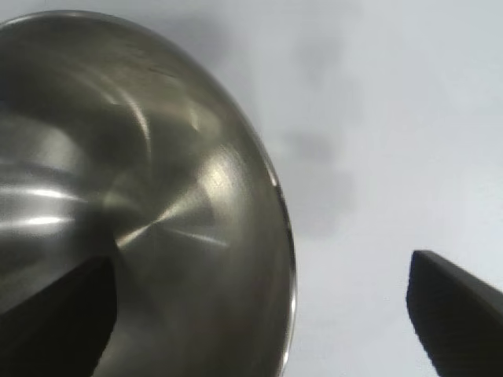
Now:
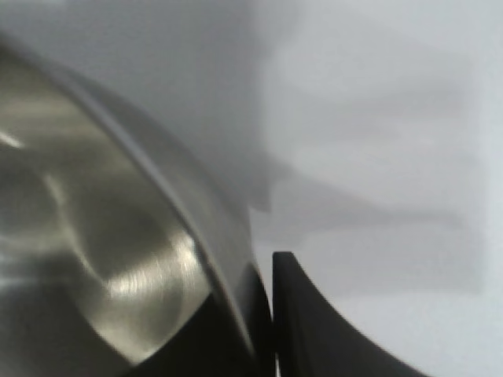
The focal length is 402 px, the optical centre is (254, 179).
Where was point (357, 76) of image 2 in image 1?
[295, 98]
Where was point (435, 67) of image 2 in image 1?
[353, 97]
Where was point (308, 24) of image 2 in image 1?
[258, 52]
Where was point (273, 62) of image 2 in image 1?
[228, 80]
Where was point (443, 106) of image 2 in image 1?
[358, 127]
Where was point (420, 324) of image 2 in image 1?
[334, 302]
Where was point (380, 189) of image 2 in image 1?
[309, 190]
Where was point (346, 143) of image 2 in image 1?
[283, 151]
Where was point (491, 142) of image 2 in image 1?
[392, 157]
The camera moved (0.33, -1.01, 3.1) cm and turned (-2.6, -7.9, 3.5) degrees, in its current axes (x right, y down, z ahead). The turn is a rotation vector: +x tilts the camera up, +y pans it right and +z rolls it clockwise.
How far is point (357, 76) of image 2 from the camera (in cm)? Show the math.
Same point in image 1: (295, 98)
Lens distortion: small
Corrected for the turn = (295, 98) rotated by (2.6, 7.9, -3.5) degrees = (347, 73)
Shift in x = 347 - 357 = -10 px
Pixels from centre = 347 - 254 = 93 px
Depth = (focal length * move right - pixels from centre * move ahead) / shift = (402 * 0.33 - 93 * 3.1) / (-10) = (132.66 - 288.3) / (-10) = -155.64 / (-10) = 15.6 cm
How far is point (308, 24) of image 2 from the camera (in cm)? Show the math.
Same point in image 1: (258, 52)
Lens distortion: small
Corrected for the turn = (258, 52) rotated by (2.6, 7.9, -3.5) degrees = (306, 29)
Shift in y = 29 - 24 = 5 px, too small to triangulate
Estimated depth ~ 16.5 cm
